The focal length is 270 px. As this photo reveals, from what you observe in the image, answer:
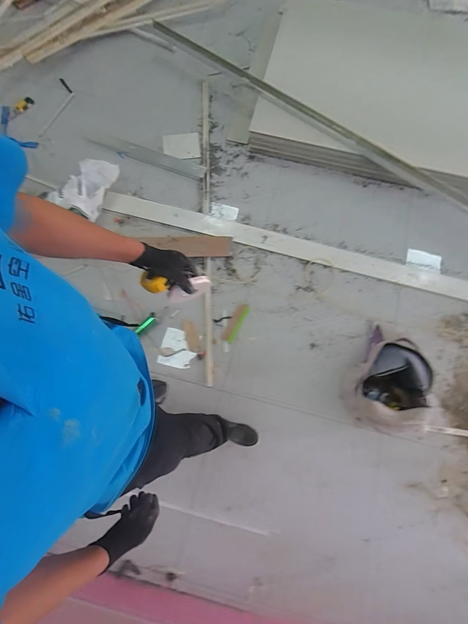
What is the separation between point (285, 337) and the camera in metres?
1.366

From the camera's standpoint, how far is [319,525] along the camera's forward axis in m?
1.108

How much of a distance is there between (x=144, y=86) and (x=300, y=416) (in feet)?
6.352

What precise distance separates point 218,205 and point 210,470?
1.328 metres

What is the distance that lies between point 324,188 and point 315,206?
0.380 ft

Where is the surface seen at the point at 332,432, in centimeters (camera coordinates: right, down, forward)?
(45.1, 55.5, 123.3)

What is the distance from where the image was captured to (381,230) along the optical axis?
141.9 centimetres

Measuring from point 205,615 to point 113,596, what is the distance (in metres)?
0.342

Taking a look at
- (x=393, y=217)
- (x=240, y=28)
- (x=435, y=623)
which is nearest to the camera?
(x=435, y=623)

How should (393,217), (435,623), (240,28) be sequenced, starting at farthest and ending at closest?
(240,28), (393,217), (435,623)

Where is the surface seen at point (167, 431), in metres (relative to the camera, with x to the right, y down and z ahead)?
(-0.177, 0.319, 0.717)

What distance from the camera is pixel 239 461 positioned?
4.018ft

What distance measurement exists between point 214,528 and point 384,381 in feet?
3.153

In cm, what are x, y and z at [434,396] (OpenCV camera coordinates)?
(91.0, 38.6, 122.8)

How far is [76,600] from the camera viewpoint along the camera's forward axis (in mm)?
905

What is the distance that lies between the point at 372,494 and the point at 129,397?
4.046 feet

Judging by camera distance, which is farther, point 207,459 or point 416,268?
point 416,268

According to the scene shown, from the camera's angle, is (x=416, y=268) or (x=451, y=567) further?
(x=416, y=268)

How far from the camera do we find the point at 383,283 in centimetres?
137.5

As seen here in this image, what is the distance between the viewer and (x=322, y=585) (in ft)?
3.421

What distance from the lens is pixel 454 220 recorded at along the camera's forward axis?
1326 millimetres

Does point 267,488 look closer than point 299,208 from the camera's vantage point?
Yes

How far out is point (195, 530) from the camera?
43.74 inches
